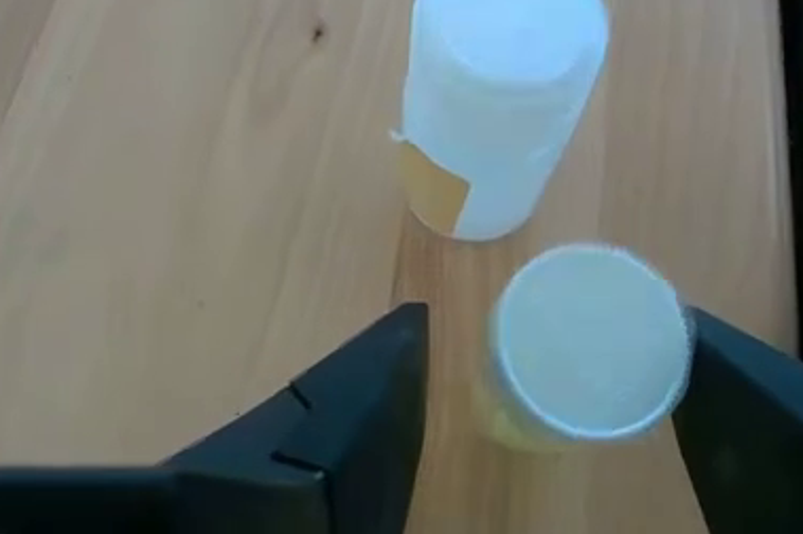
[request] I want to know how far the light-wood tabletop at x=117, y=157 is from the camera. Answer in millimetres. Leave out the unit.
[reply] 158
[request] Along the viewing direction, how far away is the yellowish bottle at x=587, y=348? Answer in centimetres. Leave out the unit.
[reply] 8.8
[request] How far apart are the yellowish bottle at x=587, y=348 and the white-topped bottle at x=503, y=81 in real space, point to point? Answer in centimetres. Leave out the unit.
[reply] 4.4
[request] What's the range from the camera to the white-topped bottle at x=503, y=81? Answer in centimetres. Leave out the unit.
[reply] 10.7
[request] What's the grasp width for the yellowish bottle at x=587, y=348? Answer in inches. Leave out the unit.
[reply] 1.0
